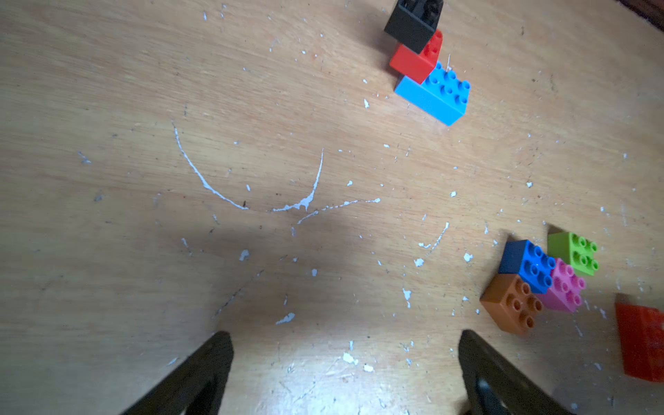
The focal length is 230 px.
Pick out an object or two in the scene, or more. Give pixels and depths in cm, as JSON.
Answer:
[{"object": "green brick", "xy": [575, 252], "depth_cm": 21.7}]

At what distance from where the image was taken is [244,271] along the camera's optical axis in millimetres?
145

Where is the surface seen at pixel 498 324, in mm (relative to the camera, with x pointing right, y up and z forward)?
(132, -90, 194)

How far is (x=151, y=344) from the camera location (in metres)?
0.12

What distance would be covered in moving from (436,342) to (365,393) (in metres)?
0.06

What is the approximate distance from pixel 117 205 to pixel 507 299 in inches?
10.65

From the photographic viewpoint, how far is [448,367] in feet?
0.57

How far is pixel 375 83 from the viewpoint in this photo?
208 millimetres

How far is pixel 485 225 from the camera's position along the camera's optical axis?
0.21 metres

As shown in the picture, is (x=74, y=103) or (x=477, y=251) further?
(x=477, y=251)

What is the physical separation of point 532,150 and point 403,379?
0.26 m

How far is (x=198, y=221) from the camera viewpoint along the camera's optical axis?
0.466ft

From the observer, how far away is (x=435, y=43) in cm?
18.3

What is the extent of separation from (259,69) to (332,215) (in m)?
0.12

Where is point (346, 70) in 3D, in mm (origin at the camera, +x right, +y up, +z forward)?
(6, 113, 200)

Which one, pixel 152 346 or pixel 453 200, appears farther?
pixel 453 200

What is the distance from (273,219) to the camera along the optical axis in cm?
15.6
